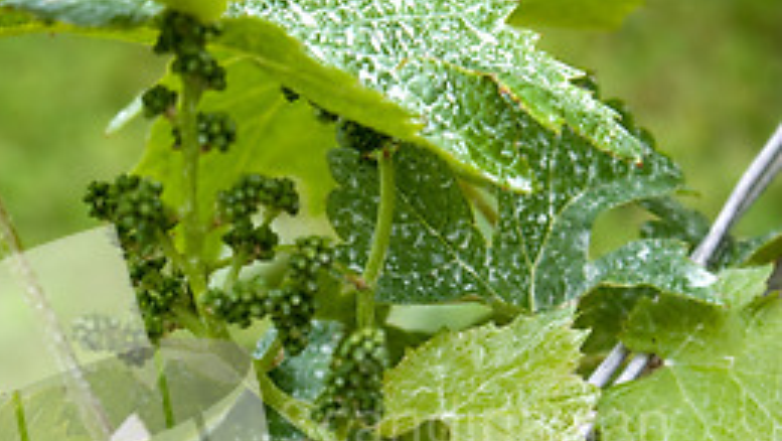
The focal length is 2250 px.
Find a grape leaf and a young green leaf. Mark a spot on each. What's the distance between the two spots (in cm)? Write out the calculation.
Grape leaf: at (366, 22), depth ≈ 43.1 cm
Young green leaf: at (493, 397), depth ≈ 44.9 cm
Difference across the image ≈ 7.6 cm
Depth difference = 44.9 - 43.1 = 1.8 cm
Distance = √(difference across the image² + depth difference²) = √(7.6² + 1.8²) = 7.8 cm
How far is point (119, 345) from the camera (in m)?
0.451
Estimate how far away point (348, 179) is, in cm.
46.7
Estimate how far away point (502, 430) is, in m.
0.446
